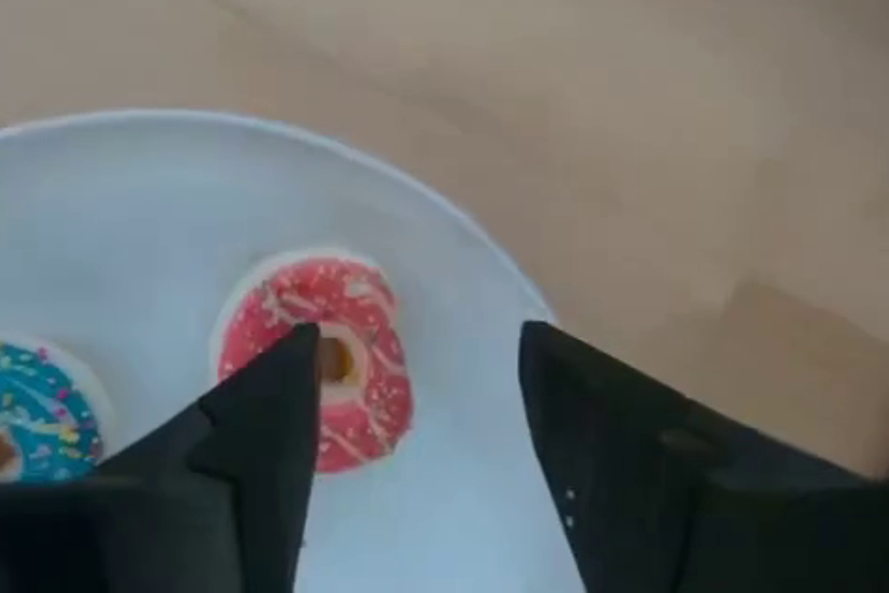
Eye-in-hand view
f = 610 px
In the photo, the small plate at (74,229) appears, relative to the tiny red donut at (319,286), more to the left.
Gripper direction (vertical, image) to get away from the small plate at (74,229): down.
